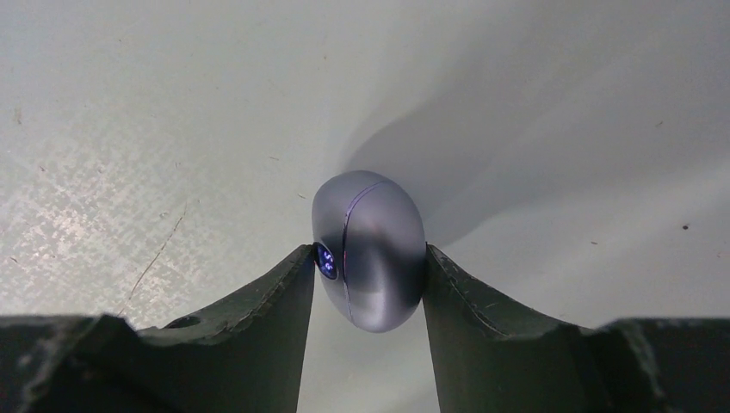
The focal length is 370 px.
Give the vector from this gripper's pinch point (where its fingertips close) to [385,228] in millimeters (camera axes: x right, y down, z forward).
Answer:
(6, -11, -31)

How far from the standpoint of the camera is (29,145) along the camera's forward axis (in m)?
0.139

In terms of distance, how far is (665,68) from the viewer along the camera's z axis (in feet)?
0.413

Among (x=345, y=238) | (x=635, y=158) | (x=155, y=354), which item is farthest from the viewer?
(x=635, y=158)

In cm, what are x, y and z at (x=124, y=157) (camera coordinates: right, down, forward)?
(-9.4, -1.9, 14.2)

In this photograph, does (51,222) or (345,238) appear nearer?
(345,238)

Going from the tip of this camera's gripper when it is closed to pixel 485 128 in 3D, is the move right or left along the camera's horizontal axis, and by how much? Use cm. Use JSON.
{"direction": "right", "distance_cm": 4.4}

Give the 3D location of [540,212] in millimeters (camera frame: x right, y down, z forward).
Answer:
(73, 2, 157)

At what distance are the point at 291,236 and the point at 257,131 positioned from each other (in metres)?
0.049

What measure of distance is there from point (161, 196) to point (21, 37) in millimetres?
66

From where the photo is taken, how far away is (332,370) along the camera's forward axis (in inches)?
8.47

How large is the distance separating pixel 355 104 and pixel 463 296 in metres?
0.077

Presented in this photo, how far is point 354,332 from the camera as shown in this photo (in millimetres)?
197

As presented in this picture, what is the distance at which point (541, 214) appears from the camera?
15.8 cm

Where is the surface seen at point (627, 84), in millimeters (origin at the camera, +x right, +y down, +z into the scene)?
(91, -43, 129)

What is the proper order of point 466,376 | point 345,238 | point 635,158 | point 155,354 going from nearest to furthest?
point 155,354
point 466,376
point 345,238
point 635,158

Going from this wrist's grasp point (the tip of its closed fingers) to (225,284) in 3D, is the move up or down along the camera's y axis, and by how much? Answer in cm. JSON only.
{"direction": "down", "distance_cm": 2.0}

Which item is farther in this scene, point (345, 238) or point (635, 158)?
point (635, 158)

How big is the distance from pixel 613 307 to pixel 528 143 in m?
0.111

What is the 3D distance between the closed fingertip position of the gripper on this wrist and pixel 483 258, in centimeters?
5.8

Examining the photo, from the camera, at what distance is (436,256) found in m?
0.125

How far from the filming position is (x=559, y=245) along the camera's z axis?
0.167 metres

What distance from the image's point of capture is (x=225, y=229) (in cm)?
16.0

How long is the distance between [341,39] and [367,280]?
79 mm

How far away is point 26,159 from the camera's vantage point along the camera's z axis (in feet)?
0.466

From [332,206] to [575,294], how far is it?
136 mm

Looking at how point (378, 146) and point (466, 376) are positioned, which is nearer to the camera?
point (466, 376)
